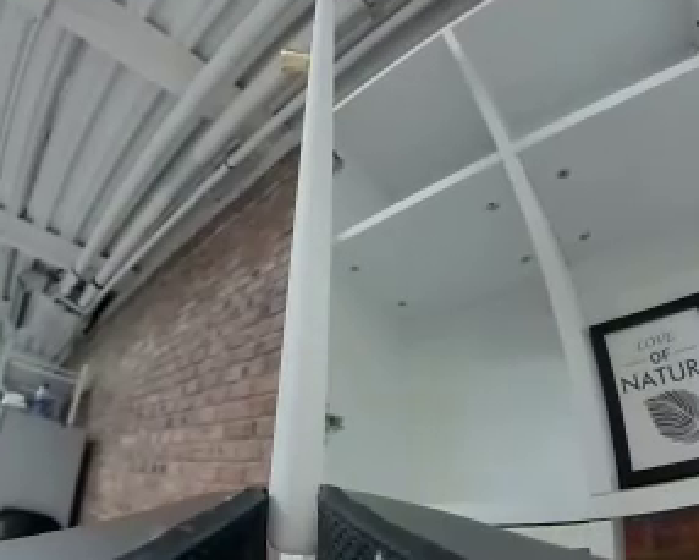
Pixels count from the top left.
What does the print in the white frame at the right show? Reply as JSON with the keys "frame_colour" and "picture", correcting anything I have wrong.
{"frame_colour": "black, not white", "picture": "a dark leaf shape below some lettering"}
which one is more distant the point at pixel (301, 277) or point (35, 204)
Point (35, 204).
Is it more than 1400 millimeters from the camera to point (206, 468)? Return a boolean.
False
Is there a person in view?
No, nobody is visible.
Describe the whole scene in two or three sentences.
The camera looks up inside a room with a brick wall and pipes running along a ribbed ceiling on the left. A white upright post stands near the middle, with pale panels and white beams to its right. A framed print hangs or stands at the right edge, and dark gripper parts show along the bottom.
